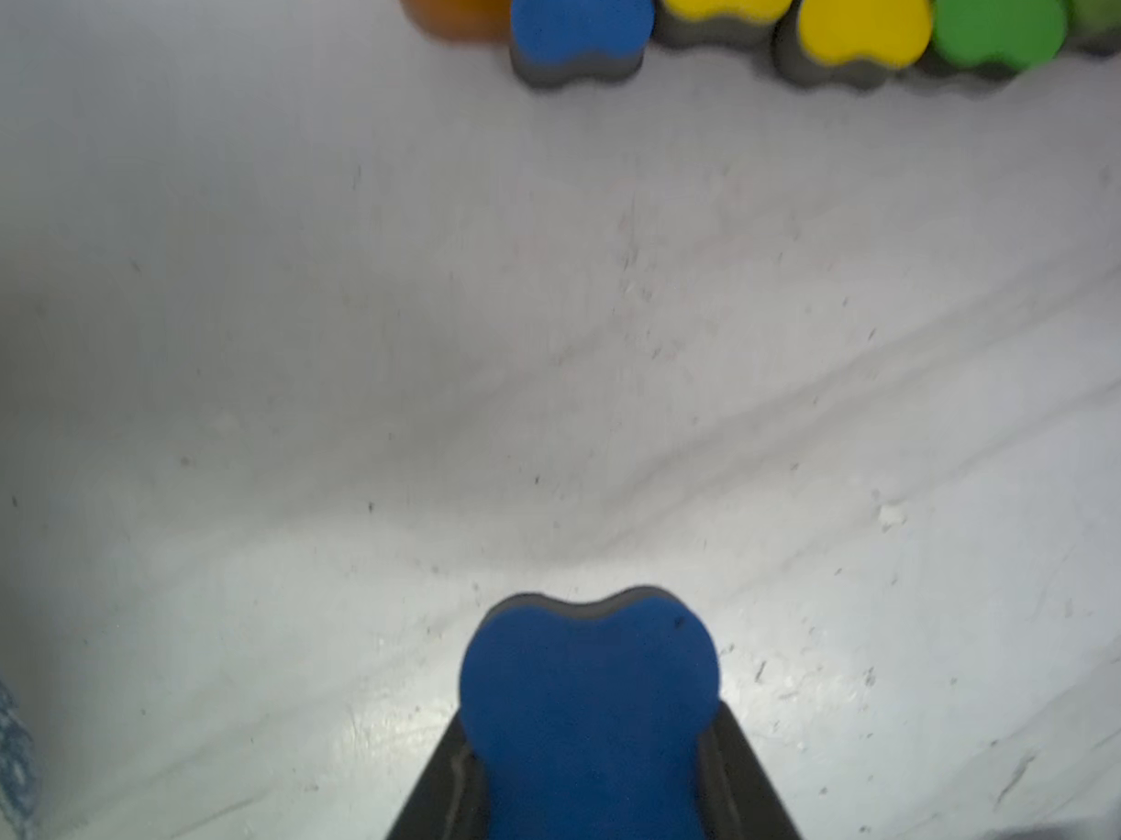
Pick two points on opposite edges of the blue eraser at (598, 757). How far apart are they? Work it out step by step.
Real size ≈ 2.8 cm
Edges: (478, 757), (696, 757)
Size in pixels = 696 - 478 = 218 px
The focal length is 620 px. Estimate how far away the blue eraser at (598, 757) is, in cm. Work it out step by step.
Distance = focal length · real size / size in pixels = 620 · 2.8 / 218 = 8.0 cm
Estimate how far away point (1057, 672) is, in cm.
20.4
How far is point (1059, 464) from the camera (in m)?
0.205
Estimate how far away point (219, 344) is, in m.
0.180
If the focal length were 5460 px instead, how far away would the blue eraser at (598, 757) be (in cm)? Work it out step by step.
Distance = focal length · real size / size in pixels = 5460 · 2.8 / 218 = 70.1 cm
